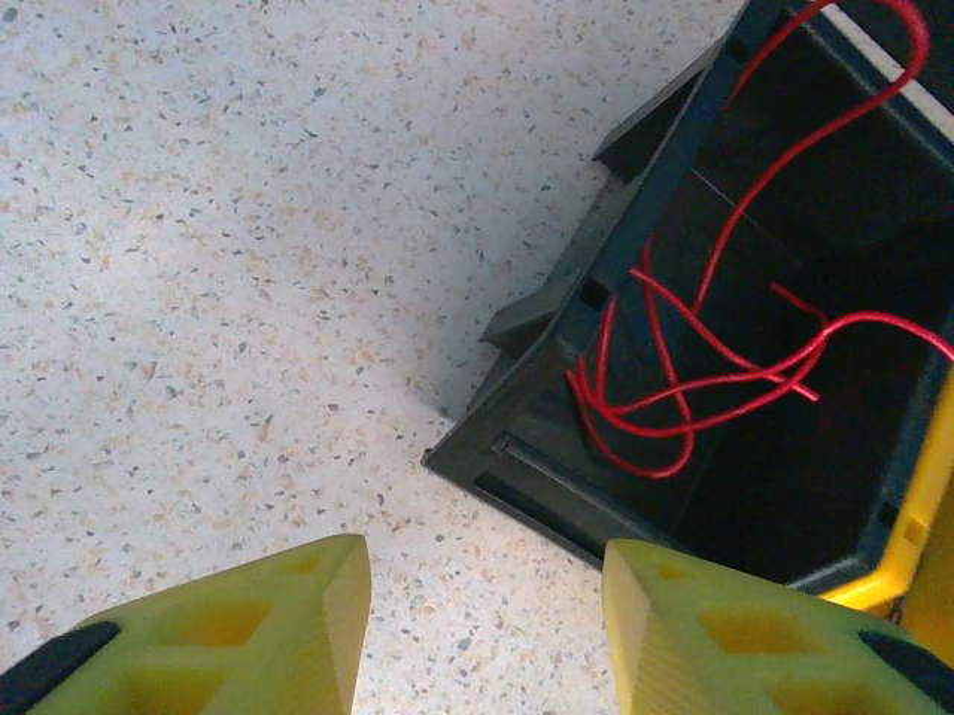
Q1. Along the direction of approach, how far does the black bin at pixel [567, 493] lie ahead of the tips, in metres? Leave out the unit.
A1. 0.071

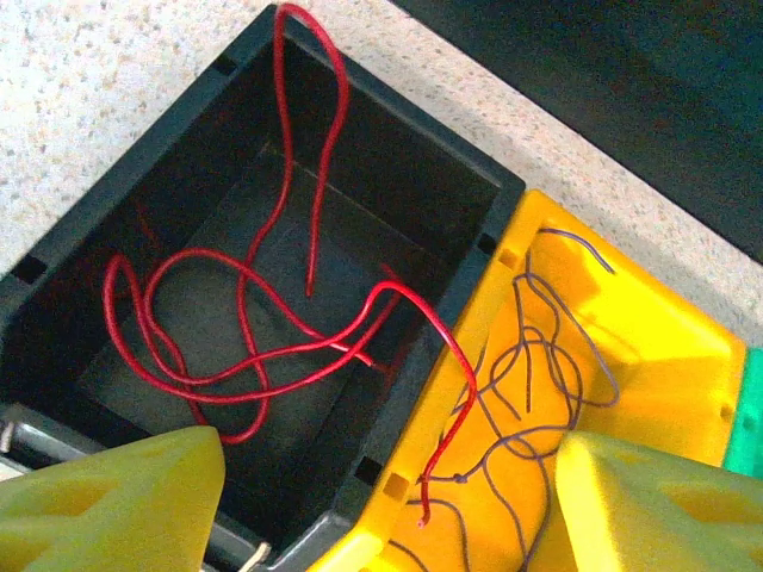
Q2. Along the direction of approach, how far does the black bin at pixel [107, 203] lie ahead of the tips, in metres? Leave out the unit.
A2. 0.064

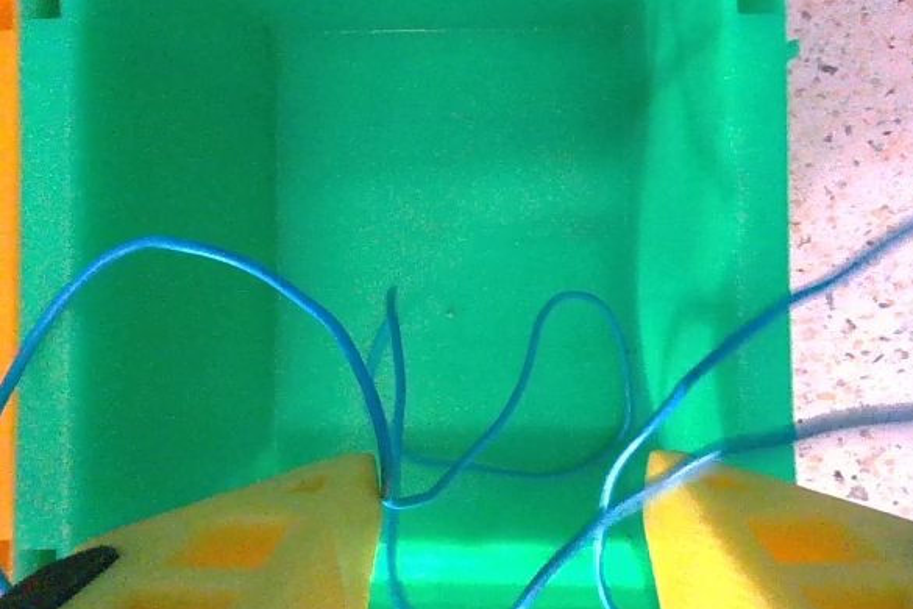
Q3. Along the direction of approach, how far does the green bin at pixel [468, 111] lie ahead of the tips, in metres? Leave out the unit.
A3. 0.102

